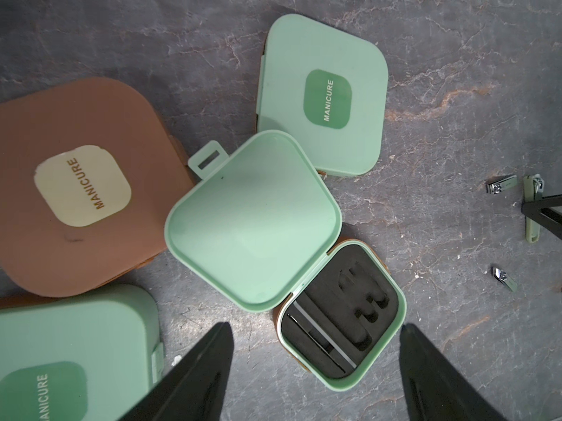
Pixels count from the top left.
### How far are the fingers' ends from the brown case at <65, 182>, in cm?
16.2 cm

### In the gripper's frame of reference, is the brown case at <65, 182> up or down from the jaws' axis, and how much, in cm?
3.8 cm up

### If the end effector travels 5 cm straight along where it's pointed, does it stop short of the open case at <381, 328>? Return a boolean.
true

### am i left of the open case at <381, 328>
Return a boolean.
true

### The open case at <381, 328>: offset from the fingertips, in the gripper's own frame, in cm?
6.9 cm right, 12.1 cm down and 9.5 cm forward

